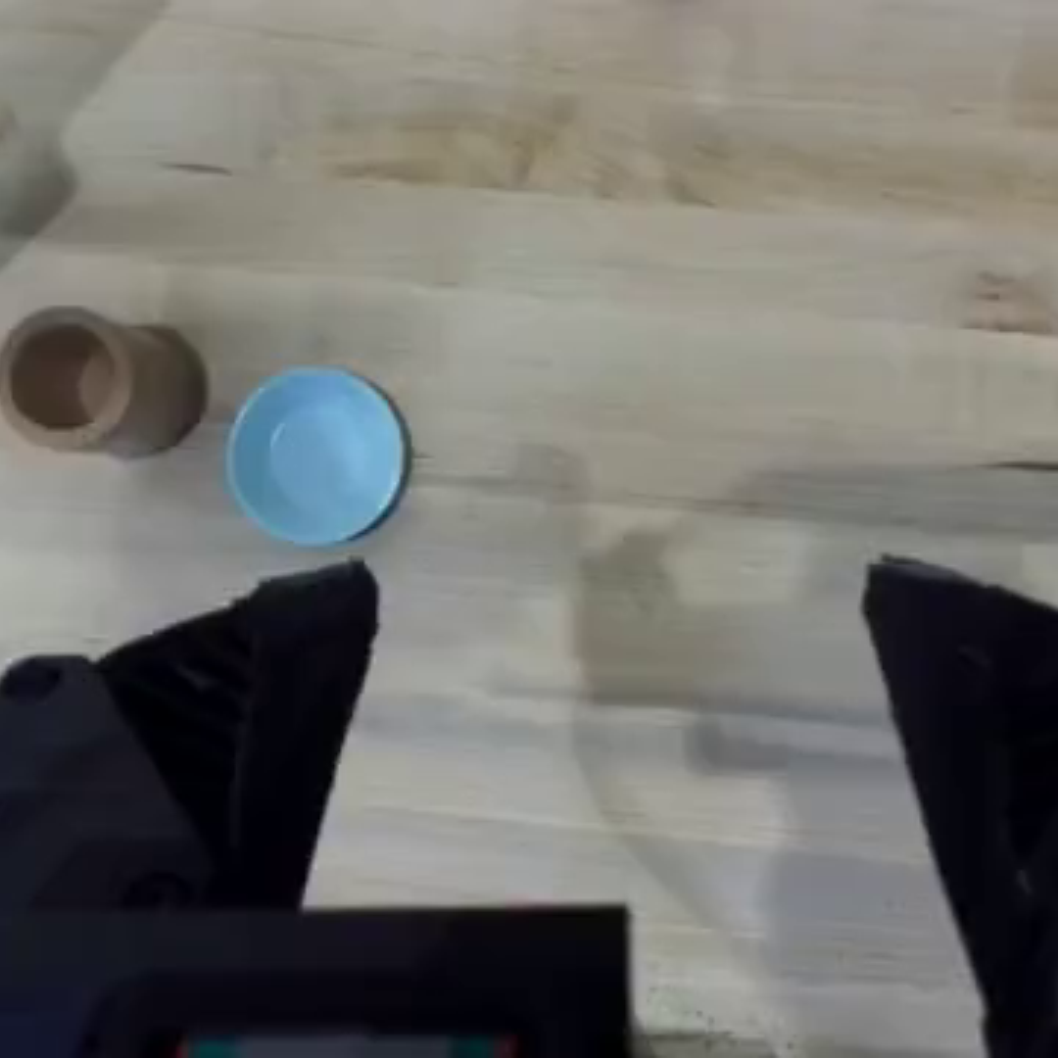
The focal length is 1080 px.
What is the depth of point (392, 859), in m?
0.482
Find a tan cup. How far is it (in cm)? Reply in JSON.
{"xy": [101, 383], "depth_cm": 47.2}
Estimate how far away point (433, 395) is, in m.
0.484
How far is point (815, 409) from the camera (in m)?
0.479
